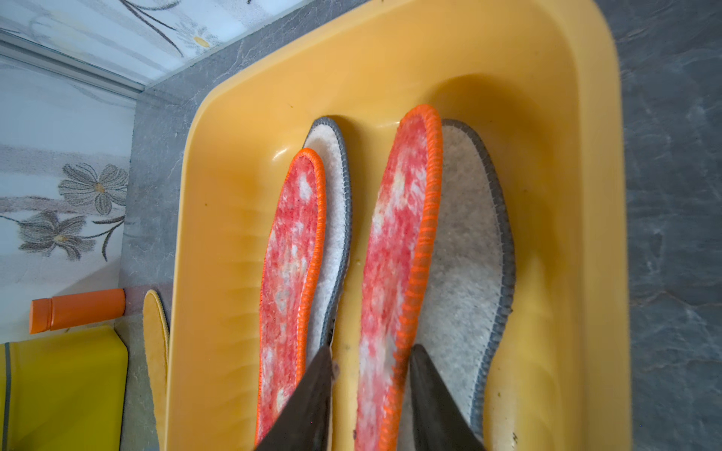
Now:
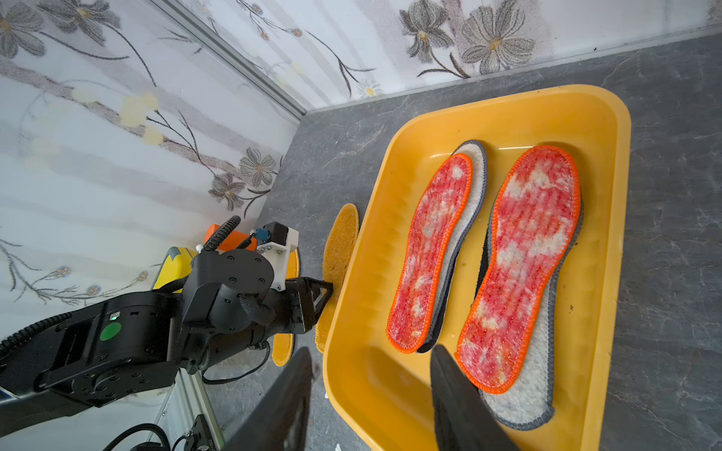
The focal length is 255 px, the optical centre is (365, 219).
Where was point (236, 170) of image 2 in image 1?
[59, 203]
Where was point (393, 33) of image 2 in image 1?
out of view
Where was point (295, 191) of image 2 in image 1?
[148, 217]
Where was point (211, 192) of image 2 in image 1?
[25, 247]
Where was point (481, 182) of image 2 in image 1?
[343, 203]
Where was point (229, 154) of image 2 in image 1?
[31, 184]
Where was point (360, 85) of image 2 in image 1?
[180, 33]
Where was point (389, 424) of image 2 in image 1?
out of view
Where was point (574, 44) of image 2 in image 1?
out of view
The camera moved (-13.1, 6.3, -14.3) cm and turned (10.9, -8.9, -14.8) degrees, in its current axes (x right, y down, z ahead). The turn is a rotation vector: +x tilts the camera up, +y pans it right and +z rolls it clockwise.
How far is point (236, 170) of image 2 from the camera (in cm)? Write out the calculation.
In image 1: (59, 203)
Lens distortion: small
Without the rotation = (59, 203) rotated by (-10.9, 8.9, 14.8) degrees = (151, 189)
Shift in x = 151 - 236 = -85 px
Pixels from centre = 151 - 365 = -214 px
Depth = (focal length * move right - pixels from centre * move ahead) / shift = (255 * (-13.1) - (-214) * (-14.3)) / (-85) = (-3340.5 - 3060.2) / (-85) = -6400.7 / (-85) = 75.3 cm
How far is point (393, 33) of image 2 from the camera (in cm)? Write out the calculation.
In image 1: out of view, so can't triangulate
Depth ~ 42.9 cm
